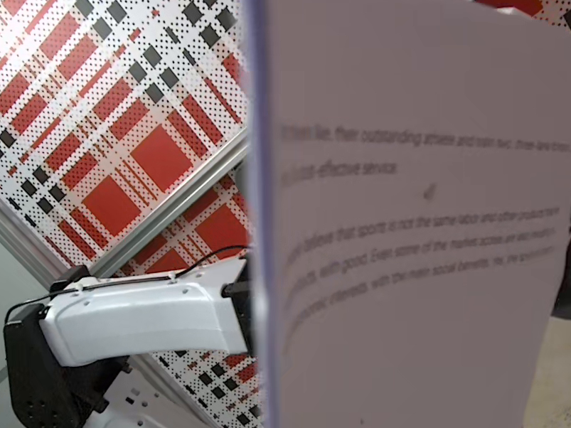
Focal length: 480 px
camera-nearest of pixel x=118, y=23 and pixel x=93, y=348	Pixel x=93, y=348.
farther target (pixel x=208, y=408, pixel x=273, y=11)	Pixel x=208, y=408.
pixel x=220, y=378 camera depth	829 mm.
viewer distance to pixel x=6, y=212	760 mm.
